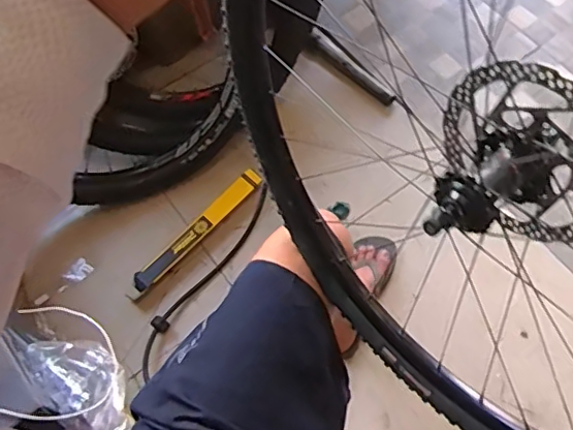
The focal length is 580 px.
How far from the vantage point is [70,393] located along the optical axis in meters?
0.859

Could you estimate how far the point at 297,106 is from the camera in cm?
139.6

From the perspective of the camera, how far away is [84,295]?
1.252 meters

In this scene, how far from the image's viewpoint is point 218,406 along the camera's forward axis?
615 millimetres

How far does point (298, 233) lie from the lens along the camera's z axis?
0.707m

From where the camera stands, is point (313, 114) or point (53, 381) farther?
point (313, 114)

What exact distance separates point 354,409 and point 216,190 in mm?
563

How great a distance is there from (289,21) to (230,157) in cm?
34.9

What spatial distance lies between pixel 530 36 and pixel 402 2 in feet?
1.173

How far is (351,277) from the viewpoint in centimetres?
69.9

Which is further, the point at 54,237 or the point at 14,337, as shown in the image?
the point at 54,237

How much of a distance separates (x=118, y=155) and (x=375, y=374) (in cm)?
76.1

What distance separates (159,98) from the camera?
1.401m

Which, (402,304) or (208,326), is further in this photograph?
(402,304)

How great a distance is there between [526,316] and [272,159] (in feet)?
2.404

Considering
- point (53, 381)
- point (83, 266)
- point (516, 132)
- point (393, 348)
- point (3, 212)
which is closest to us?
point (3, 212)

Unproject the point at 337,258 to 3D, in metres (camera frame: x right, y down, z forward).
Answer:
(0.061, 0.053, 0.696)

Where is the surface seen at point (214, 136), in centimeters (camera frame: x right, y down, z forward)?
(-16.5, -17.8, 132.1)

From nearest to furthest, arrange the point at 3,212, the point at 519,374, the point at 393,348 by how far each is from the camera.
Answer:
the point at 3,212, the point at 393,348, the point at 519,374

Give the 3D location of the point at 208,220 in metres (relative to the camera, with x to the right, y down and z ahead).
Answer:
(-0.176, 0.013, 1.297)

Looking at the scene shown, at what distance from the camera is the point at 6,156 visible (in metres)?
0.235

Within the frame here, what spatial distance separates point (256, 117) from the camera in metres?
0.664

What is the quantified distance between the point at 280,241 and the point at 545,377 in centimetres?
71.2
